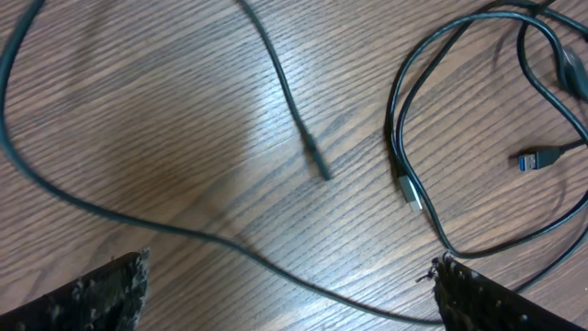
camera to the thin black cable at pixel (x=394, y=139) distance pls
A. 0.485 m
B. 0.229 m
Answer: B
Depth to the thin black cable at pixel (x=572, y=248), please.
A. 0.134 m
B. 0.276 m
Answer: B
